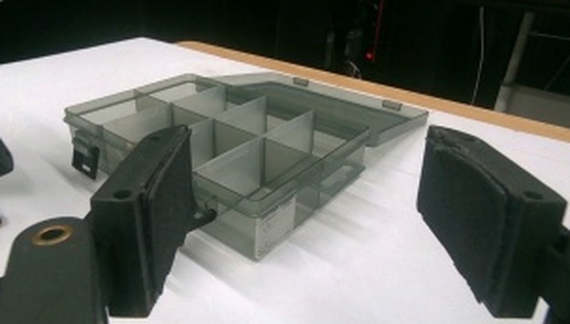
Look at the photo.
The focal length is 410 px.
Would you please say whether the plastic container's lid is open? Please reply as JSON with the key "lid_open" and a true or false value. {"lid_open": true}
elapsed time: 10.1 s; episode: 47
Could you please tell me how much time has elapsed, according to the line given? 10.1 seconds
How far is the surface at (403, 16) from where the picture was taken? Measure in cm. 166.4cm
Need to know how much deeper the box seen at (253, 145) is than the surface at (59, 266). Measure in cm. 20.9cm
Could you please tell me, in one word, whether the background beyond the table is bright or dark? Dark
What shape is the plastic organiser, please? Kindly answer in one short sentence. It is rectangular.
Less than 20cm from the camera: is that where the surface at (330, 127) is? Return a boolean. false
